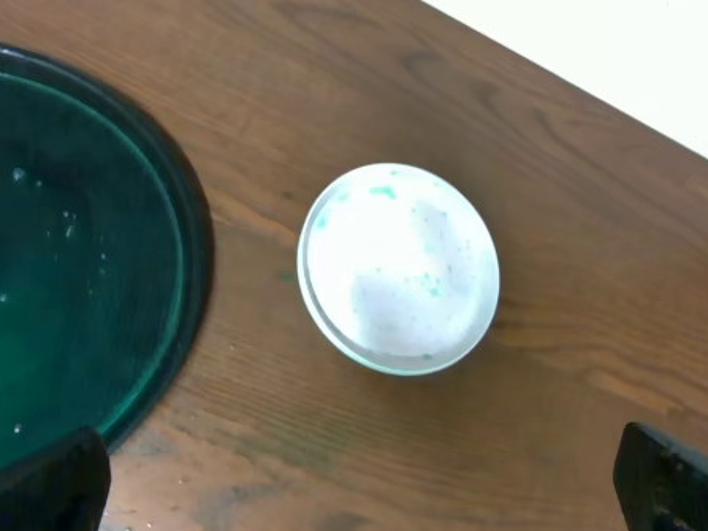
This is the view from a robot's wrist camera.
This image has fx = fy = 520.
the dark round tray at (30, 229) left-right relation to gripper	left
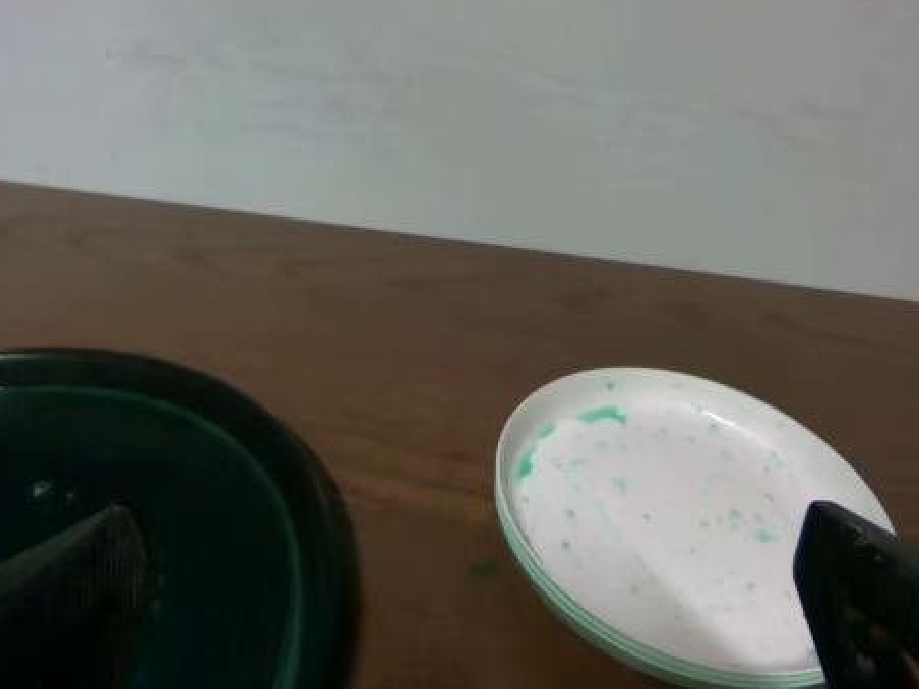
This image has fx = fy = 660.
the smeared plate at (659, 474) left-right relation to gripper	right
